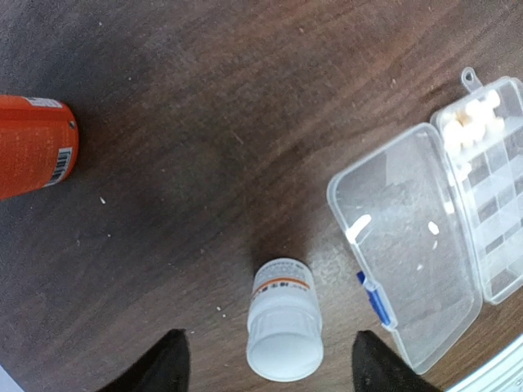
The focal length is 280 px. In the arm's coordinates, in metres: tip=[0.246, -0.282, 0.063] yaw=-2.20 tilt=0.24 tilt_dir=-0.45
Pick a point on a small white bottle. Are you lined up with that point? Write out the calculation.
Small white bottle: at (283, 324)
Where the gripper would land: (272, 346)
Offset right in the picture ≈ 0.004 m
Offset up in the picture ≈ 0.008 m
Picture right, in the arm's axes = (cos(yaw), sin(yaw)) = (cos(-2.20), sin(-2.20)) = (-0.589, -0.808)
Picture up, in the arm's axes = (-sin(yaw), cos(yaw)) = (0.808, -0.589)
Move = offset right · picture right + offset up · picture up = 0.004 · (-0.589, -0.808) + 0.008 · (0.808, -0.589) = (0.004, -0.008) m
Goal = tip + move = (0.246, -0.282) + (0.004, -0.008) = (0.250, -0.290) m
Distance to move = √(0.004² + (-0.008)²) = 0.009 m
Lined up (within 0.02 m)? 0.009 < 0.02, so yes
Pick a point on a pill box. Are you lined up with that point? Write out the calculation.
Pill box: at (427, 210)
Where the gripper would land: (272, 346)
Offset right in the picture ≈ 0.082 m
Offset up in the picture ≈ 0.041 m
Picture right, in the arm's axes = (cos(yaw), sin(yaw)) = (cos(-2.20), sin(-2.20)) = (-0.589, -0.808)
Picture up, in the arm's axes = (-sin(yaw), cos(yaw)) = (0.808, -0.589)
Move = offset right · picture right + offset up · picture up = 0.082 · (-0.589, -0.808) + 0.041 · (0.808, -0.589) = (-0.015, -0.090) m
Goal = tip + move = (0.246, -0.282) + (-0.015, -0.090) = (0.231, -0.372) m
Distance to move = √((-0.015)² + (-0.090)²) = 0.091 m
Lined up (within 0.02 m)? 0.091 ≥ 0.02, so no
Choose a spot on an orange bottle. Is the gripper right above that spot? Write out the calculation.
Orange bottle: at (38, 128)
Where the gripper would land: (272, 346)
Offset right in the picture ≈ -0.115 m
Offset up in the picture ≈ 0.087 m
Picture right, in the arm's axes = (cos(yaw), sin(yaw)) = (cos(-2.20), sin(-2.20)) = (-0.589, -0.808)
Picture up, in the arm's axes = (-sin(yaw), cos(yaw)) = (0.808, -0.589)
Move = offset right · picture right + offset up · picture up = -0.115 · (-0.589, -0.808) + 0.087 · (0.808, -0.589) = (0.138, 0.042) m
Goal = tip + move = (0.246, -0.282) + (0.138, 0.042) = (0.384, -0.240) m
Distance to move = √(0.138² + 0.042²) = 0.144 m
Lined up (within 0.02 m)? 0.144 ≥ 0.02, so no
